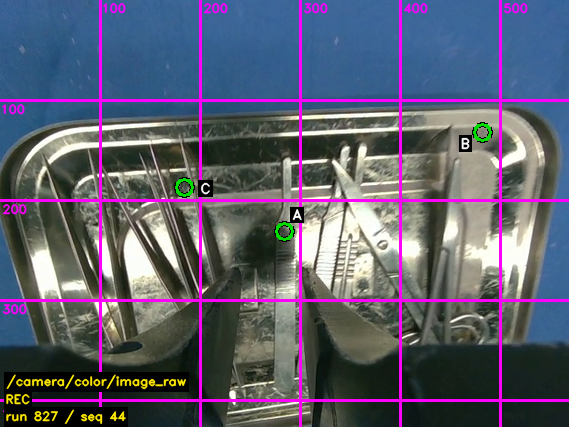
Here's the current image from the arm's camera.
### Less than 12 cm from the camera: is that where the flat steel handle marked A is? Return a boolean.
False

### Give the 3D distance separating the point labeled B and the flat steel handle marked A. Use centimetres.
Looks like 10.2 cm.

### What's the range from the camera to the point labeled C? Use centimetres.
15.0 cm or so.

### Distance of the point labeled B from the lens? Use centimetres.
Roughly 15.8 cm from the viewpoint.

